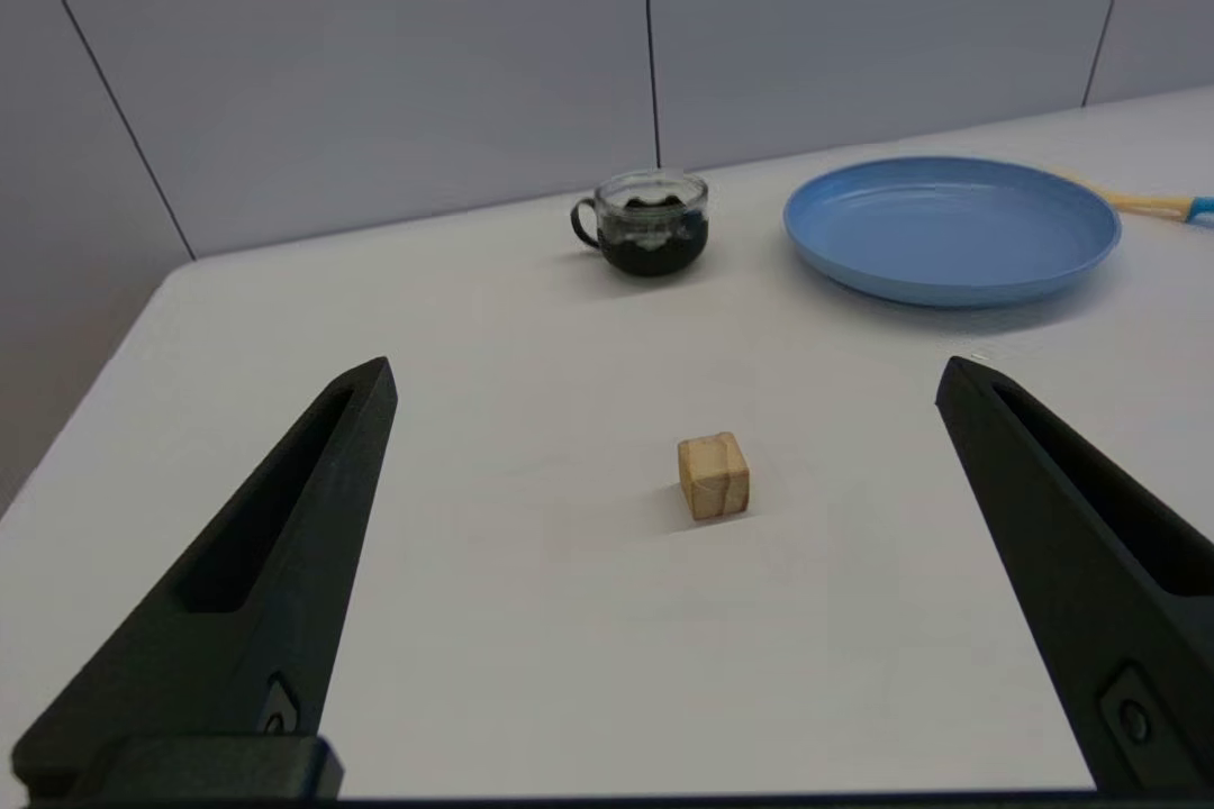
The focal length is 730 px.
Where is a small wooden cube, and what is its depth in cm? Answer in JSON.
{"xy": [708, 456], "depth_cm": 30.8}
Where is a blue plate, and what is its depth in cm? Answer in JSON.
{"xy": [939, 232], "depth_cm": 49.1}
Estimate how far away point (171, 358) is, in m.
0.475
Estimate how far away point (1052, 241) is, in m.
0.462
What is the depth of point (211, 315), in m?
0.520
